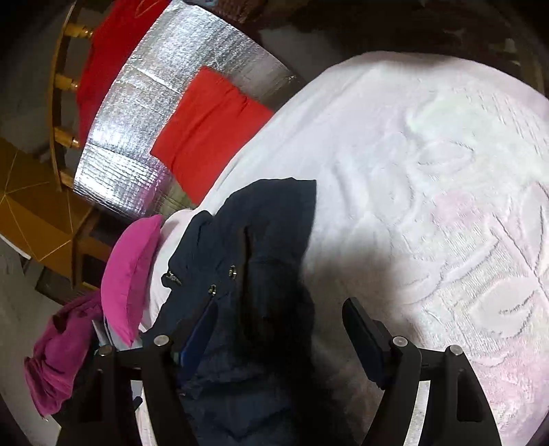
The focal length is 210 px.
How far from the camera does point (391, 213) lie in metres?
0.15

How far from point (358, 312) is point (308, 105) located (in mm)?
376

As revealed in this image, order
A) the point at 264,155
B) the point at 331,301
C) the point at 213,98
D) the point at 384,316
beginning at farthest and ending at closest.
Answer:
the point at 213,98 → the point at 264,155 → the point at 331,301 → the point at 384,316

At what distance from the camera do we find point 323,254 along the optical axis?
0.18 m

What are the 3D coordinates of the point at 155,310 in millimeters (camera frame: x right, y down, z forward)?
(-364, 206, 534)

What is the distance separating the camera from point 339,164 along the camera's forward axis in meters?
0.21

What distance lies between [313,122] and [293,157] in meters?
0.07

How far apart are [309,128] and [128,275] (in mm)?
531

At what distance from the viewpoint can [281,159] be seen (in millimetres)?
312

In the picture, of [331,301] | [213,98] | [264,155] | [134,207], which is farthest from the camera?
[134,207]

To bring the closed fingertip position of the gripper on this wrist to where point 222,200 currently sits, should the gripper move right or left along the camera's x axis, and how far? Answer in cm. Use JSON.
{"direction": "left", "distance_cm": 11.6}

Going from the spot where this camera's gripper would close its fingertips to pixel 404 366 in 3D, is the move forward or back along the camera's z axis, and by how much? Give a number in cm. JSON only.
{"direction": "back", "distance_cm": 7.3}

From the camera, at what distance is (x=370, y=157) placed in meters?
0.18

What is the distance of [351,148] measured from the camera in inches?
8.13

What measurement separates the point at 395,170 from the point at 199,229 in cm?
30.3

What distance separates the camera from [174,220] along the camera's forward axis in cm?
56.9

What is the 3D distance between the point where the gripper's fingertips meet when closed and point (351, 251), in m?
0.07

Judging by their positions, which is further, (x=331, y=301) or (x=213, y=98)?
(x=213, y=98)

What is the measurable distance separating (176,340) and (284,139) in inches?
13.82

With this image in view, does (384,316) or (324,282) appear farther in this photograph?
(324,282)

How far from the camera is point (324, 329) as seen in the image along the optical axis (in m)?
0.15

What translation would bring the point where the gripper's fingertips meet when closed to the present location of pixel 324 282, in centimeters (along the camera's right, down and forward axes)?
(3.8, -0.2, 4.3)

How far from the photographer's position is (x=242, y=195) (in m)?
0.26

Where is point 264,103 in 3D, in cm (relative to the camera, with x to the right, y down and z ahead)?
(-4.8, -50.6, 65.8)

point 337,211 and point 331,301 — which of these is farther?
point 337,211

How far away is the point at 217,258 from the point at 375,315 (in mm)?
203

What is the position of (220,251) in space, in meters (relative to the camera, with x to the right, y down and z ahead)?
(-0.074, 0.013, 0.264)
